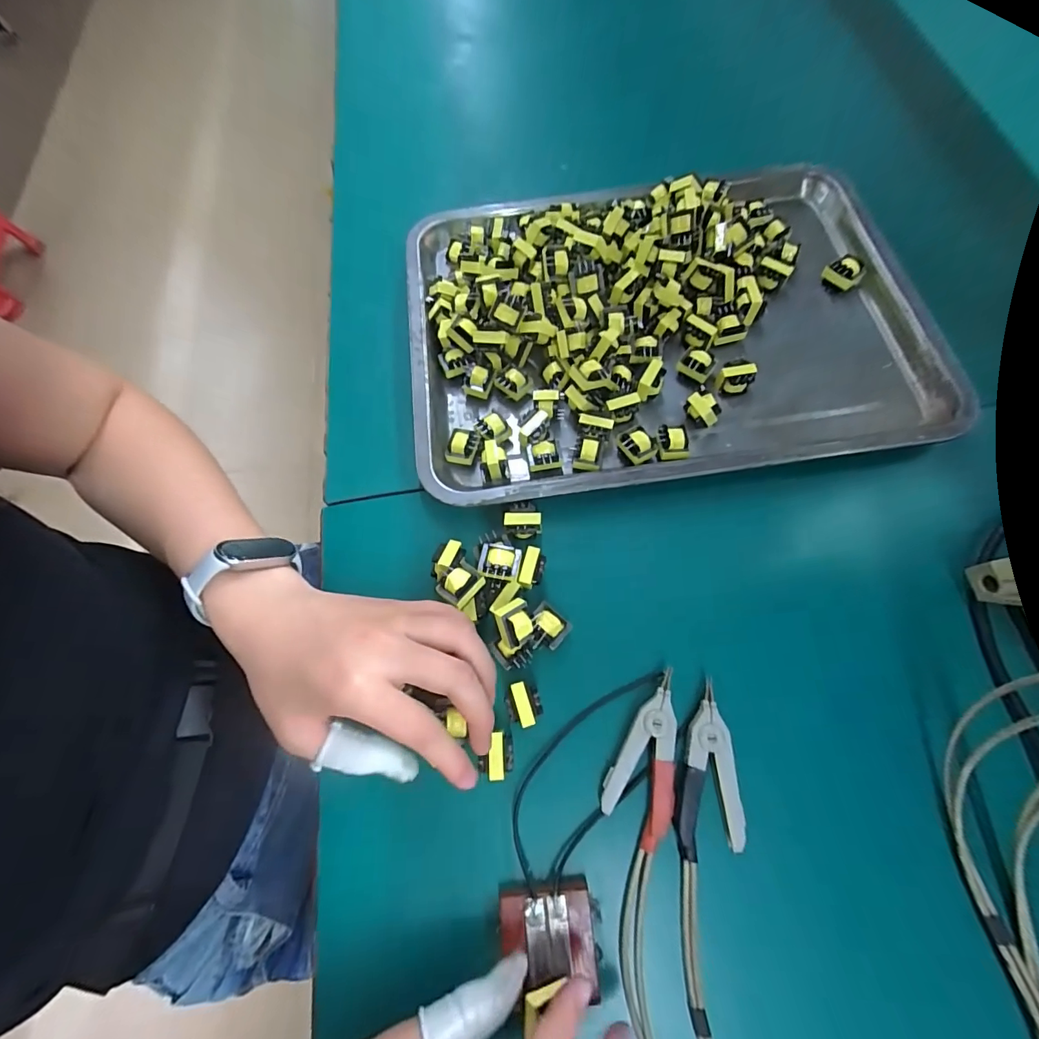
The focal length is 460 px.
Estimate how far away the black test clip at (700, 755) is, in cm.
26.6
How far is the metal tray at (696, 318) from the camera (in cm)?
35.8
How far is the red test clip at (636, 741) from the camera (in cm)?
27.3
